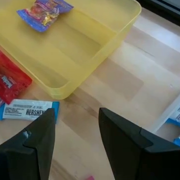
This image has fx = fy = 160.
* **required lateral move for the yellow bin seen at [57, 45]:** Left
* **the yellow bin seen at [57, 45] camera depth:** 11.5 inches
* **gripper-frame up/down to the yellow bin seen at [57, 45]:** Up by 1.0 inches
